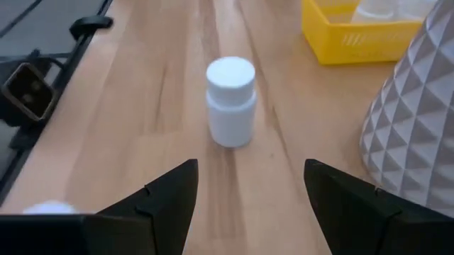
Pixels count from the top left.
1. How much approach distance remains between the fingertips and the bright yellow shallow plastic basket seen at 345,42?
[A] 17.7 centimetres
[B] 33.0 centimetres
A
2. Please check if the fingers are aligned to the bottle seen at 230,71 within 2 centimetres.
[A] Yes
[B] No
B
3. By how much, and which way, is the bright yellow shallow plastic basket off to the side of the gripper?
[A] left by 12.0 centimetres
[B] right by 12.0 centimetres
B
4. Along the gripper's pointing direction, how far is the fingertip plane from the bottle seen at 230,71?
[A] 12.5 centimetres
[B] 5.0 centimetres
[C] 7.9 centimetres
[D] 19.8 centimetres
C
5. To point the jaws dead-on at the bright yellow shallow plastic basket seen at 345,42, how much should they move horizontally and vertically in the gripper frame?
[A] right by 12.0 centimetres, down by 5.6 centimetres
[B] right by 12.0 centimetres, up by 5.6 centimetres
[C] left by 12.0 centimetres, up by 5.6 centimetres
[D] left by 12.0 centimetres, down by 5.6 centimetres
B
